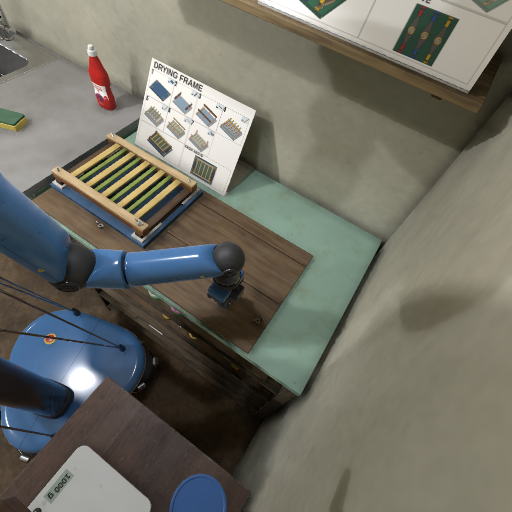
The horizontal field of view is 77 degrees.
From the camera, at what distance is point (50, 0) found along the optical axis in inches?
48.12

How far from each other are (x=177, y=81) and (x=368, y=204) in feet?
2.480

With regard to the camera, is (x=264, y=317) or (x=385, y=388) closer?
(x=385, y=388)

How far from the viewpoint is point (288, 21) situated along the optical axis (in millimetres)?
595

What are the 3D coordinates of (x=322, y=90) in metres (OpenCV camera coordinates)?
(0.183, -0.455, 0.879)

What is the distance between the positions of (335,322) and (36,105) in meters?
1.356

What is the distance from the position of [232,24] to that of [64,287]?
81.5cm

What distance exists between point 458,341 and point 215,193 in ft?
3.174

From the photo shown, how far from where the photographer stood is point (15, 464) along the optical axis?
136.6 cm

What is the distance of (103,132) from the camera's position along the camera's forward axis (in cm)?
119.4

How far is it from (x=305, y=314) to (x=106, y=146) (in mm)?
896

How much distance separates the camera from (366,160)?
95.1cm

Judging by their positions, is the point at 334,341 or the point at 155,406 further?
the point at 155,406

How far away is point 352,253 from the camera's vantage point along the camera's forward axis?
107.8 cm

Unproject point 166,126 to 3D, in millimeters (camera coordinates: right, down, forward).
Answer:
(-319, -461, 1139)

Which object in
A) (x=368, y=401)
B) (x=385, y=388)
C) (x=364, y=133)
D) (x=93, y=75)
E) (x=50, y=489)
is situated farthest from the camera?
(x=93, y=75)

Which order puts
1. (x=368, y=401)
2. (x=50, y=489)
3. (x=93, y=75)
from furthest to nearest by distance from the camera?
(x=93, y=75) → (x=50, y=489) → (x=368, y=401)

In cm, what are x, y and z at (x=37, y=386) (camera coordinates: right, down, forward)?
(-70.3, 42.0, 102.9)

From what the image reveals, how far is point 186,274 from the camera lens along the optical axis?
0.672 meters

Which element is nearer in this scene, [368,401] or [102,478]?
[368,401]

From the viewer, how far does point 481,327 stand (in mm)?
261

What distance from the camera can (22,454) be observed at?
4.102 feet

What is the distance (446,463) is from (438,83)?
570 mm
